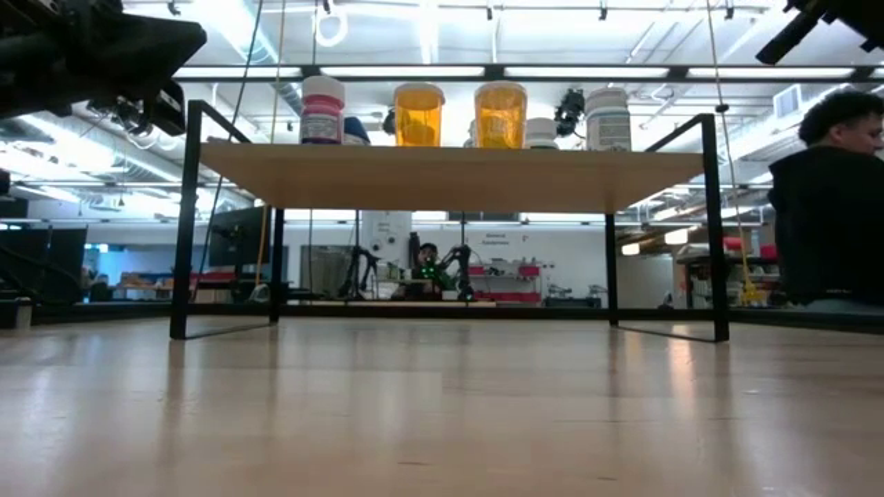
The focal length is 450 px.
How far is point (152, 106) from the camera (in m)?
0.432
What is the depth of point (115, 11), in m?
0.351
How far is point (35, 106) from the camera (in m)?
0.375
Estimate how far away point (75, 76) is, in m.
0.350
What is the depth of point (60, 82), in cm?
35.6
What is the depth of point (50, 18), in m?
0.324
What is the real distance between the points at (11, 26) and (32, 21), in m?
0.015
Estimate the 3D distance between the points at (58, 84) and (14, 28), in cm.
6.6
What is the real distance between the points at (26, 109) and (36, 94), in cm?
2.9
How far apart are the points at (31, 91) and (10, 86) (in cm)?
1.2
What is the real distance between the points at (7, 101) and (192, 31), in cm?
16.0
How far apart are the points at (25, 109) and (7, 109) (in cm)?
1.1
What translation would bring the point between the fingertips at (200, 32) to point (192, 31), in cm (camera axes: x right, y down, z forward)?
-0.3, 0.3, -0.8
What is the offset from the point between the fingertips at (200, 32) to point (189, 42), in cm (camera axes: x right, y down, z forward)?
-0.6, 1.0, -0.5
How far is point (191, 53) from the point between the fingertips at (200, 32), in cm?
1.9
